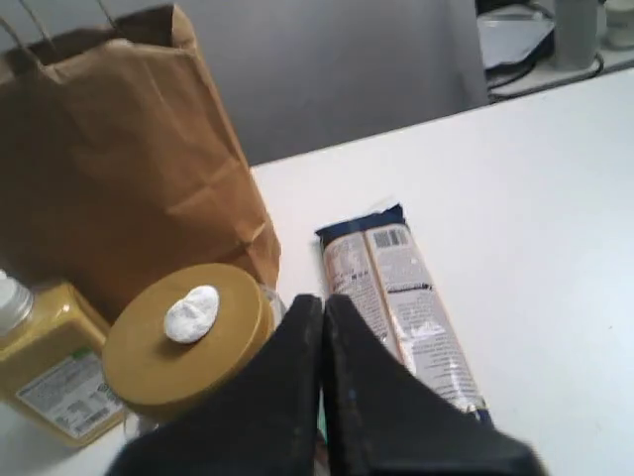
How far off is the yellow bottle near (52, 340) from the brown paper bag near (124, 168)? 0.134 metres
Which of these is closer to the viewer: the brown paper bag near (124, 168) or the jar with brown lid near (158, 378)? the jar with brown lid
